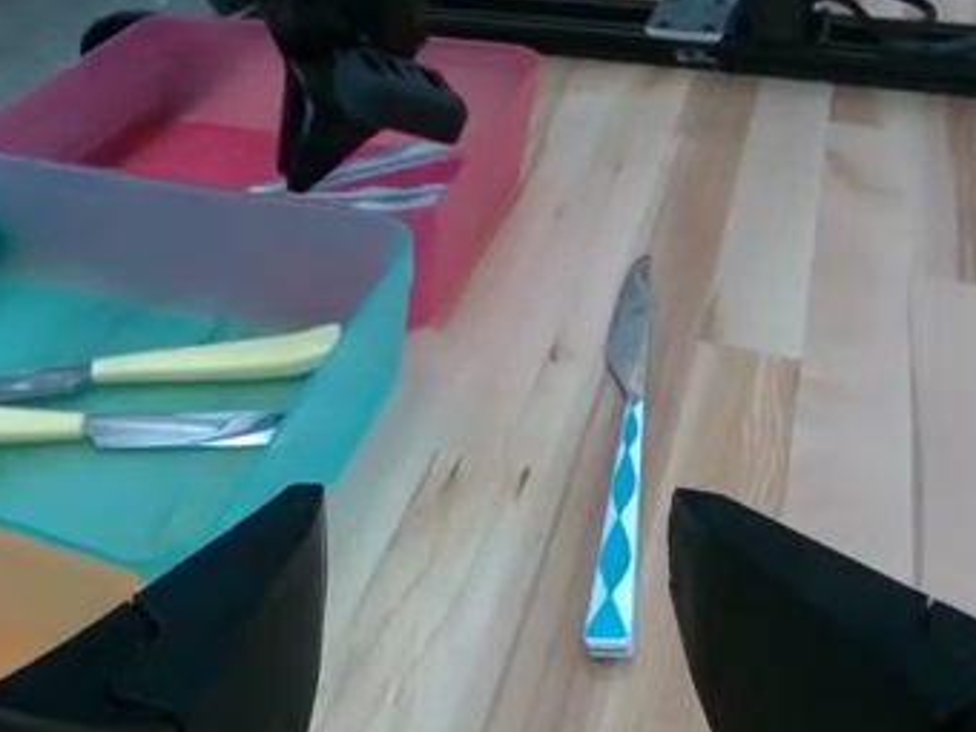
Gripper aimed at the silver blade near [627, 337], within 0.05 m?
No
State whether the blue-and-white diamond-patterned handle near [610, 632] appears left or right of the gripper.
right
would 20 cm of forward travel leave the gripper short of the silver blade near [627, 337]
Yes
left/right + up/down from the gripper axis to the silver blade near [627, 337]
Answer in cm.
The in-plane displacement from the gripper axis to the silver blade near [627, 337] amounts to 8.4 cm right and 7.4 cm down.
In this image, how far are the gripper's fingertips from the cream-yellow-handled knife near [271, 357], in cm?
28.9 cm from the fingertips.
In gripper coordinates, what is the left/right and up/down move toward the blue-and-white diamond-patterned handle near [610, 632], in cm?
Go 5.0 cm right and 12.0 cm down.
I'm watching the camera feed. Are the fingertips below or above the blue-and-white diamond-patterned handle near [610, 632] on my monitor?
The fingertips appear above the blue-and-white diamond-patterned handle near [610, 632] in the image.
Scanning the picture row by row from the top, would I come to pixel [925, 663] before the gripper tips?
No.
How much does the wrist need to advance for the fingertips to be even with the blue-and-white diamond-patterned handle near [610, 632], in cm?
14.4 cm ahead.
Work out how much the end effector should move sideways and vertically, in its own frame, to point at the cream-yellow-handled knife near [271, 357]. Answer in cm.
Move the gripper 7.0 cm left and 7.5 cm down.
